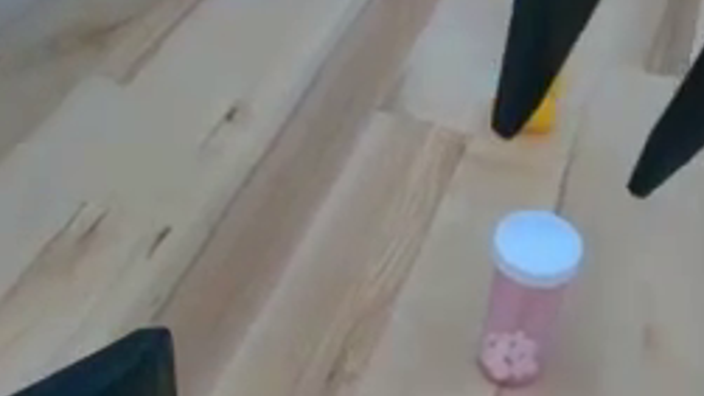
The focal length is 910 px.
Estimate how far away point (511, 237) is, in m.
0.275
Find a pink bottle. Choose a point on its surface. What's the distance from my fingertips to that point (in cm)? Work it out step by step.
Where the fingertips would meet: at (469, 367), depth ~ 11.0 cm
Pink bottle: at (534, 237), depth ~ 27.5 cm
Ahead = object depth - fingertip depth = 27.5 - 11.0 = 16.5 cm
Right of the fingertips ~ 3.5 cm
Down from the fingertips ~ -1.0 cm
Total distance = sqrt(ahead**2 + right**2 + down**2) = sqrt(16.5**2 + 3.5**2 + (-1.0)**2) = 16.9 cm
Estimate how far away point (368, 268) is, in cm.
34.4
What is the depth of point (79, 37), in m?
0.440
